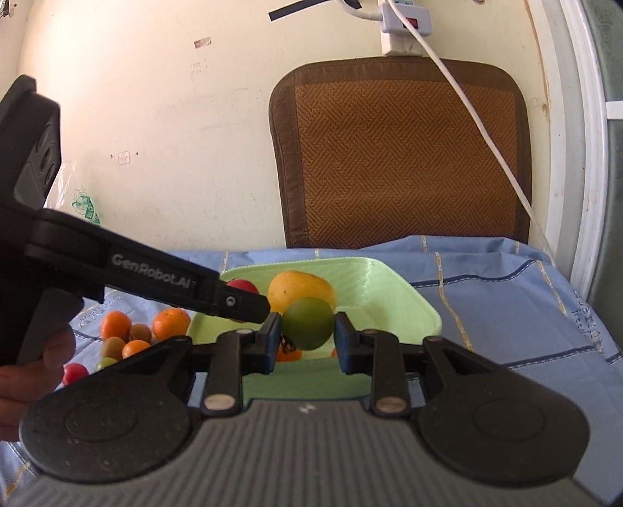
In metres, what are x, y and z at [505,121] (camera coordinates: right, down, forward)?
(0.288, -0.186, 0.314)

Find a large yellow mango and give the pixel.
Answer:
(302,290)

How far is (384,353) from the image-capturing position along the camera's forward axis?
3.26 inches

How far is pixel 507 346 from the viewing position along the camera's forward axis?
20.5 cm

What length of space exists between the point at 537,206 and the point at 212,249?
0.556m

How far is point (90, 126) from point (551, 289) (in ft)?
2.798

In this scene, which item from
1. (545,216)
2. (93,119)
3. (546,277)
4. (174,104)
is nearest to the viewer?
(546,277)

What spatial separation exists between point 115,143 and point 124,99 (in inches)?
3.58

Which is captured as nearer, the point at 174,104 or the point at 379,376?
the point at 379,376

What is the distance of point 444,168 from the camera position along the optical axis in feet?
1.174

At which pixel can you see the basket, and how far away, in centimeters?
[408,312], 22.0 centimeters

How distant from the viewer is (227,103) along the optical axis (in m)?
0.401

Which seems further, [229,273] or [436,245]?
[436,245]

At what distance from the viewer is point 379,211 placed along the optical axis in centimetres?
39.3

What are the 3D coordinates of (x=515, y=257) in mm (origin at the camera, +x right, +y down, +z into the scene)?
(287, 7, 322)

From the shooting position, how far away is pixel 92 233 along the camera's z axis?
3.21 inches

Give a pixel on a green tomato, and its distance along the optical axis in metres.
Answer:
(308, 323), 0.135 metres

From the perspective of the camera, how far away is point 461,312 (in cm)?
26.9

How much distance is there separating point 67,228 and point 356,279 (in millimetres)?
275

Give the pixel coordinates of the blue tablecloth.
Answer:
[505,304]

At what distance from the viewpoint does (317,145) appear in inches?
14.89
